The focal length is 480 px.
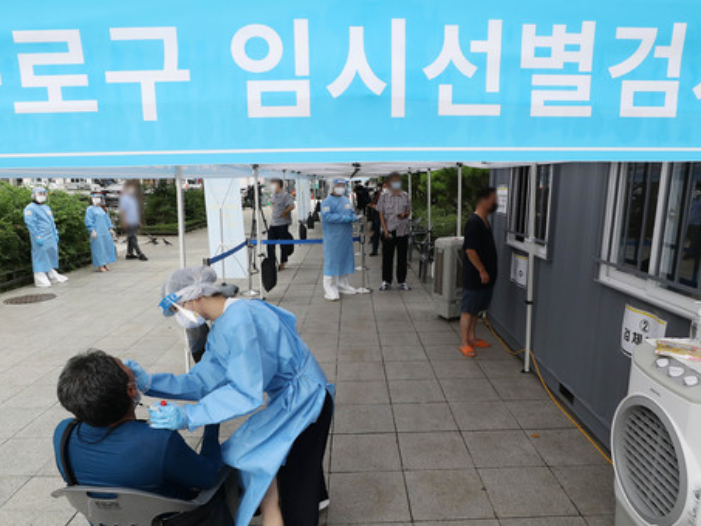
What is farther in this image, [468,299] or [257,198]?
[257,198]

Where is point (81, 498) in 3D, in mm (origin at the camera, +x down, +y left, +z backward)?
(782, 888, -1633)

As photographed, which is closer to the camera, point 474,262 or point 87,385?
point 87,385

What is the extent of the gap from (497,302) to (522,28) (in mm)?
5071

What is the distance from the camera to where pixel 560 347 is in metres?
4.00

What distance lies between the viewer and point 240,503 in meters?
2.10

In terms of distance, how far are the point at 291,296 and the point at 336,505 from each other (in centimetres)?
533

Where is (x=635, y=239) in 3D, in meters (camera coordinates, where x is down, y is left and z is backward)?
(-0.16, -1.93, -3.11)

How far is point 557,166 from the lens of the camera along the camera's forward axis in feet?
13.5

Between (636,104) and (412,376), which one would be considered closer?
(636,104)

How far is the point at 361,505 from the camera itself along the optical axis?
2798 mm

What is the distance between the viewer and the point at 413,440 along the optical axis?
3.45 metres

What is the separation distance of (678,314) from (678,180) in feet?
2.61

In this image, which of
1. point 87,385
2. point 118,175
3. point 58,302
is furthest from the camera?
point 58,302

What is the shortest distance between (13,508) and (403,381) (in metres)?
2.94

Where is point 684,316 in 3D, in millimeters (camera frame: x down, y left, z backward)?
(288, -1808, -2463)

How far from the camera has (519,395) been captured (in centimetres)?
410

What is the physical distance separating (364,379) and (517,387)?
142 centimetres

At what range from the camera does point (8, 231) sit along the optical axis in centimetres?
867

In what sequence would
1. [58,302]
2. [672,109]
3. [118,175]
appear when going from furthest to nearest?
[58,302], [118,175], [672,109]

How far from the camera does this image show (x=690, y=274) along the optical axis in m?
2.59

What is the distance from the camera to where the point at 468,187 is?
487 inches

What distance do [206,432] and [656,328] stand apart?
2.56m
